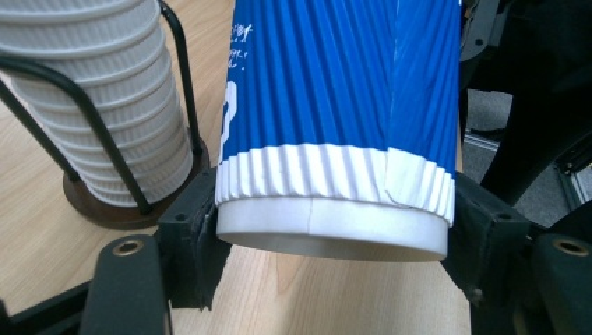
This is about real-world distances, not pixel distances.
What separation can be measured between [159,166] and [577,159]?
1.616m

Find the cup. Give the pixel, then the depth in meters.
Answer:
[342, 105], 0.056 meters

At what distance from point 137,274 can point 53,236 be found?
0.682 feet

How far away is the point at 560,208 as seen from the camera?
1.126 meters

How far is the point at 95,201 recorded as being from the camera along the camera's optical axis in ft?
0.711

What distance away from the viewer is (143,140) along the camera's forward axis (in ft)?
0.582

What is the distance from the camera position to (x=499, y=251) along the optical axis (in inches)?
2.56

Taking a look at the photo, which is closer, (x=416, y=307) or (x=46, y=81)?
(x=46, y=81)

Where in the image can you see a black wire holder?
[105, 203]

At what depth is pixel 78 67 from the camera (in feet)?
0.440

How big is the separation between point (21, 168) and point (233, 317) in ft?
0.686

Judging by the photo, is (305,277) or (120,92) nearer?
(120,92)

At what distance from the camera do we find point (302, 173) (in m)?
0.055

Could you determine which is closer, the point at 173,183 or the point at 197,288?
the point at 197,288

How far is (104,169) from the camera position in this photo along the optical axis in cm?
18.5

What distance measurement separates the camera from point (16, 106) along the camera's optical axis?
17.2cm

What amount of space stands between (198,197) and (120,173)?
0.127m

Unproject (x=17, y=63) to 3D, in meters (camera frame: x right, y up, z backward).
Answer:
(-0.115, 0.043, -0.124)

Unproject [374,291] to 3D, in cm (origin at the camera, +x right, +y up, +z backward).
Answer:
(5.4, -8.6, -21.0)
